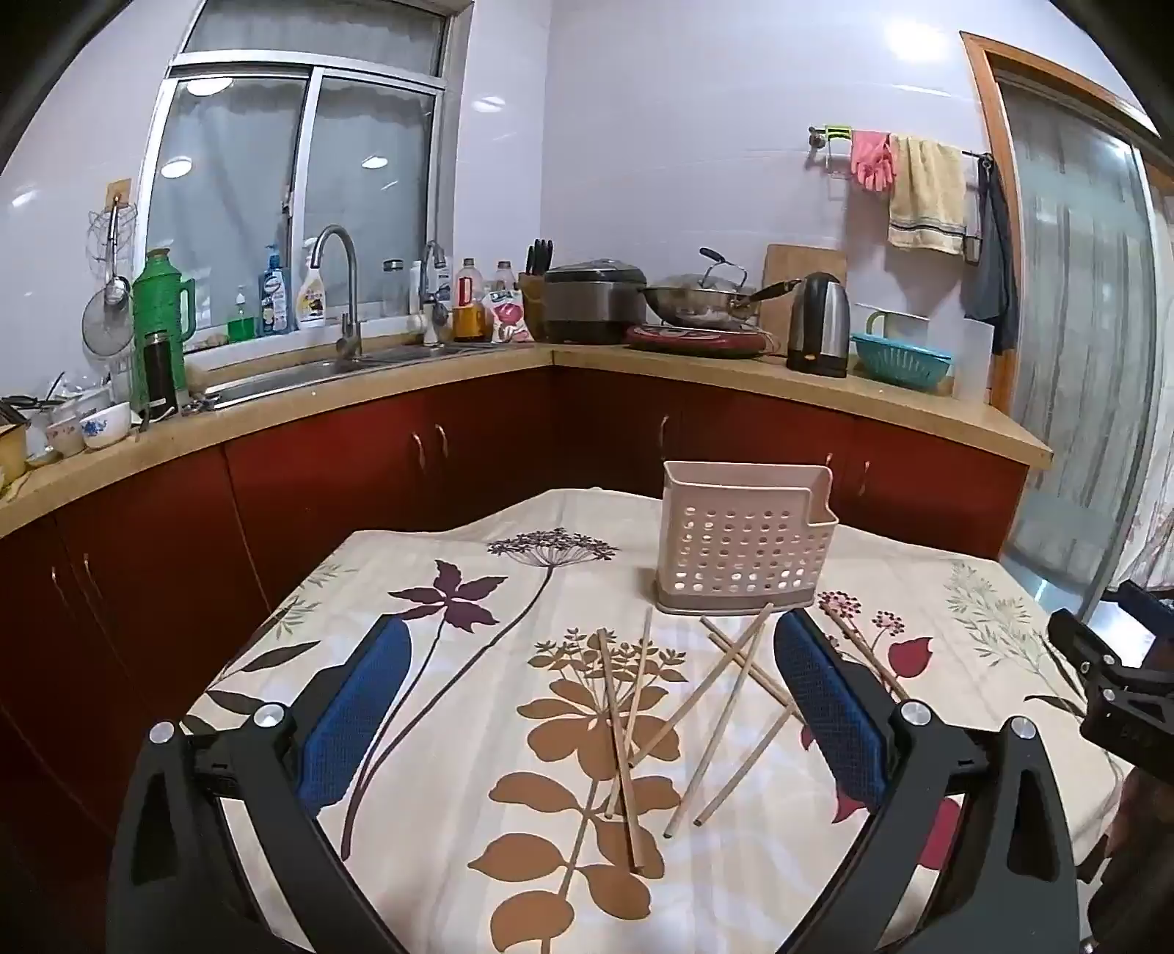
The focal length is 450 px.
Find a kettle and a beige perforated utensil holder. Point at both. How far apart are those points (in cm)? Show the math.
Kettle: at (821, 316), depth ≈ 81.8 cm
Beige perforated utensil holder: at (743, 531), depth ≈ 41.2 cm
Gap in the image plane ≈ 53.9 cm
Depth gap = 81.8 − 41.2 = 40.6 cm
Distance = √(gap in the image plane² + depth gap²) = √(53.9² + 40.6²) = 67.5 cm
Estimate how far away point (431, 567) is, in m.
0.521
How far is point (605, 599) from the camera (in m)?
0.478
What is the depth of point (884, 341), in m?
0.842
